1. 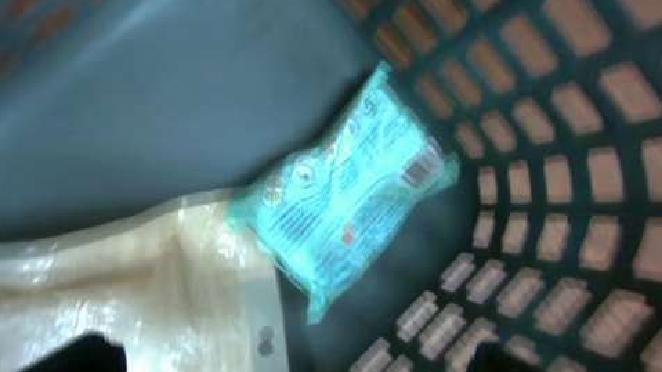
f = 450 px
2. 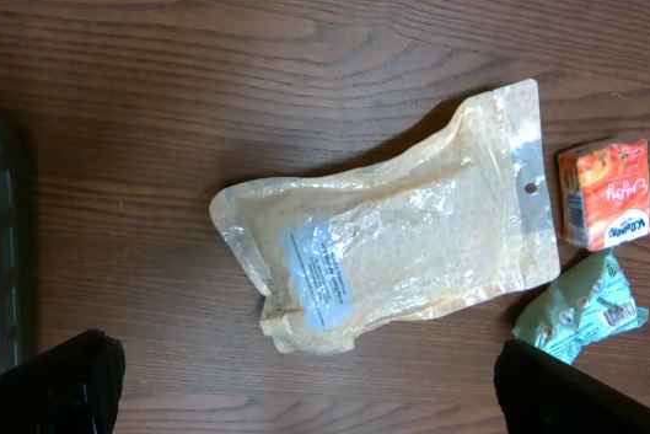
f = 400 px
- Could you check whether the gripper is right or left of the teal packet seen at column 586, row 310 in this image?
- left
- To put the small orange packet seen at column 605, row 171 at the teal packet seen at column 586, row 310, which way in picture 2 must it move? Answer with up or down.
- down
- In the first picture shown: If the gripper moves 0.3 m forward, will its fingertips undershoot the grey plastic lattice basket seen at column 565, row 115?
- no
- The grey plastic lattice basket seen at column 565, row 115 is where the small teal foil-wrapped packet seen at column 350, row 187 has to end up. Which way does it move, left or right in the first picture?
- right
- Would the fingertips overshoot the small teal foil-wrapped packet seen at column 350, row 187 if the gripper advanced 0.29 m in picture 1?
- yes
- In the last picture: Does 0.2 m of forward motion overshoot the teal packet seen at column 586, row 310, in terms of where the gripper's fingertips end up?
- yes
